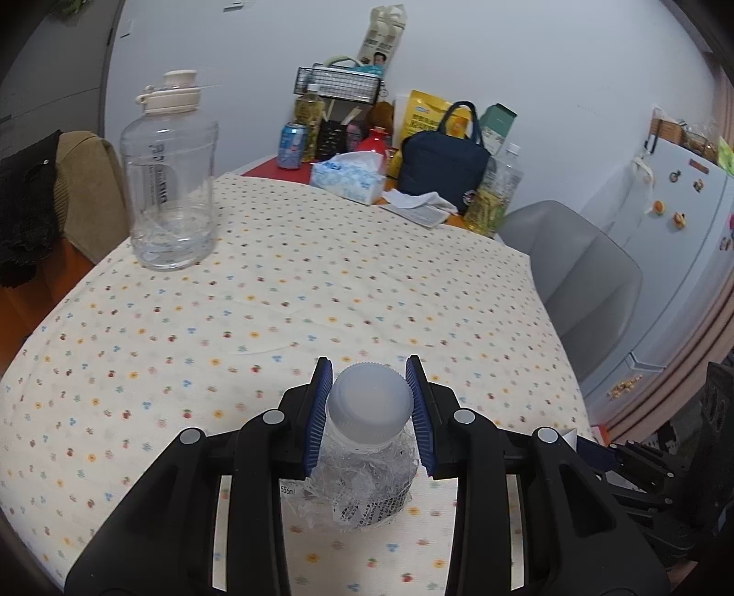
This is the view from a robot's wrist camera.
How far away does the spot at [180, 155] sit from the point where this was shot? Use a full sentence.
From the viewpoint of this photo, the spot at [180, 155] is 8.4 inches away.
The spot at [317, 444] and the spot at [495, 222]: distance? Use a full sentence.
The real-world distance between the spot at [317, 444] and the spot at [495, 222] is approximately 25.7 inches.
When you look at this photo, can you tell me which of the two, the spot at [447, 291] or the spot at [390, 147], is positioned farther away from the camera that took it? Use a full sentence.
When the spot at [447, 291] and the spot at [390, 147] are compared by camera distance, the farther is the spot at [390, 147].
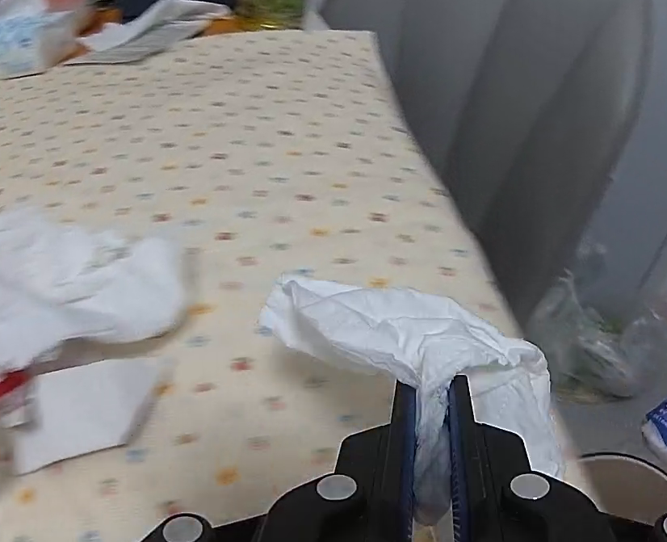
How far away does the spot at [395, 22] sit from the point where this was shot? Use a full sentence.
From the viewpoint of this photo, the spot at [395, 22] is 25.5 inches away.
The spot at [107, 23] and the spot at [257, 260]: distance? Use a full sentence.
The real-world distance between the spot at [107, 23] and the spot at [257, 260] is approximately 21.2 inches.
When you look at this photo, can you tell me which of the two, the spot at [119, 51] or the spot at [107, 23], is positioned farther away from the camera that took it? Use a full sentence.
When the spot at [119, 51] and the spot at [107, 23] are compared by camera distance, the farther is the spot at [107, 23].
